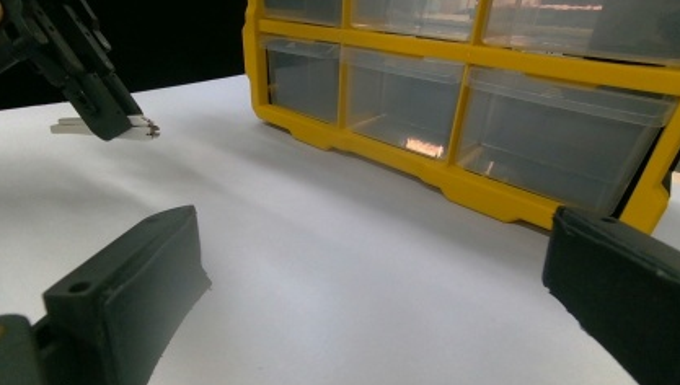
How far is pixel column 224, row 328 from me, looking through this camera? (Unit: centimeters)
approx. 17.6 cm
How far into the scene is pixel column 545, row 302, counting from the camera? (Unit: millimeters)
approx. 197 mm
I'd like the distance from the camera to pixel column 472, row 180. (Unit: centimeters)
approx. 27.4 cm
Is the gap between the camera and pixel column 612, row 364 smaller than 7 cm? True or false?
false
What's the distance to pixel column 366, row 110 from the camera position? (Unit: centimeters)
approx. 33.9 cm
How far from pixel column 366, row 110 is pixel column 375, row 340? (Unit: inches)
approx. 8.8 in
